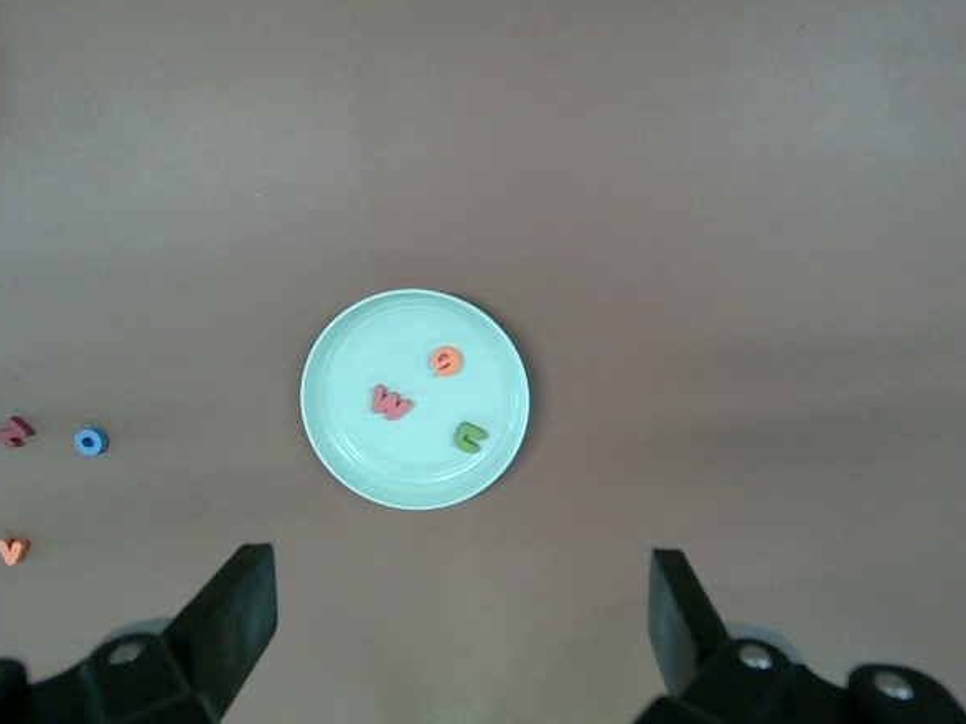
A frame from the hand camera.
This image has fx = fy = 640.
Should the end effector go left or right so it's aligned with the blue plate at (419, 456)? Use a full sentence.
For alignment with the blue plate, the direction of travel is left.
Give the along-axis distance from the fingertip plane to the blue plate. Roughly is fine. Use a full sentence.
Ignoring sideways offset, the blue plate is ahead of the fingertips along the tool axis by 412mm.
